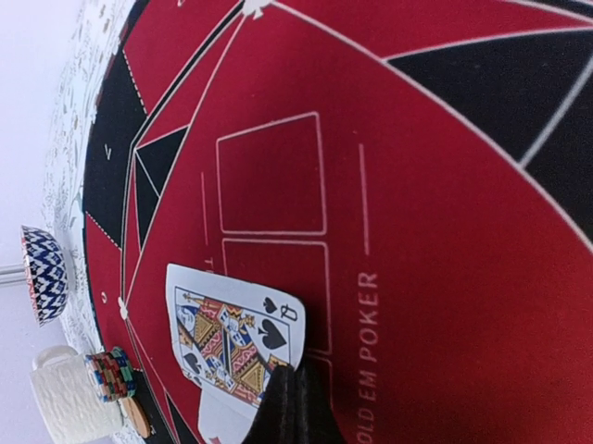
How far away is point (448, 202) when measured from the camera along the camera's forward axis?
0.218 feet

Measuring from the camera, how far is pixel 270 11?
0.094m

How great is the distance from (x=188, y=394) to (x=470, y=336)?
0.482 feet

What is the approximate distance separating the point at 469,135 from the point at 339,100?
0.036 m

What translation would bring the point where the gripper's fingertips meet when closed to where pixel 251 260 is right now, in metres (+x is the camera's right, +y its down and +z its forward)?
(-0.015, -0.037, 0.013)

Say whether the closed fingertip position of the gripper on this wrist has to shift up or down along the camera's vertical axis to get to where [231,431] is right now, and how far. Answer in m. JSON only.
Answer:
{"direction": "down", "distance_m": 0.045}

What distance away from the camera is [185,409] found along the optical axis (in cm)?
15.3

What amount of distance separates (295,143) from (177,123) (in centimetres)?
6.8

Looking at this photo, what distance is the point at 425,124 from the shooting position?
0.068 m

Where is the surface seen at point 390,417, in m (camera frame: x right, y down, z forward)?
(0.029, 0.059, 0.077)

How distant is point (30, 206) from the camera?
1.434 ft

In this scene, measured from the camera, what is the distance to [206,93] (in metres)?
0.117

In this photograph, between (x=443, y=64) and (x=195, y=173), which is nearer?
(x=443, y=64)

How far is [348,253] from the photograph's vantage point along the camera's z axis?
8.4cm

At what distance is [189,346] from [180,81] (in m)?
0.121

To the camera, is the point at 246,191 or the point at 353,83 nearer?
the point at 353,83

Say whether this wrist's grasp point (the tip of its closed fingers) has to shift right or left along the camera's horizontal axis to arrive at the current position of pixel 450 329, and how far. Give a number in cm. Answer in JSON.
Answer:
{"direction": "right", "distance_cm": 3.8}

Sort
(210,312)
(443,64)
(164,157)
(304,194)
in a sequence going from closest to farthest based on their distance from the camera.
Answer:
(443,64)
(304,194)
(210,312)
(164,157)

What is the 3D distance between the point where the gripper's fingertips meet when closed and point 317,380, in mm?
16

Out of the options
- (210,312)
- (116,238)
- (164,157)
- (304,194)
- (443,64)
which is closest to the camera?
(443,64)

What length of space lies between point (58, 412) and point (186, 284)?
25.6cm

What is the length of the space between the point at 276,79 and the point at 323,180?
0.123 feet

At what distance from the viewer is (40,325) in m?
0.249

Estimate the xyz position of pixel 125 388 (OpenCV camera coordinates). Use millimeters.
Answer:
(-125, 128, 189)

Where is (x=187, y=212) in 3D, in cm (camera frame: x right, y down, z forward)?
(-4.5, -0.2, 12.8)

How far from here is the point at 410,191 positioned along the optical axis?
0.236 ft

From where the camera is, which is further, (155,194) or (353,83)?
(155,194)
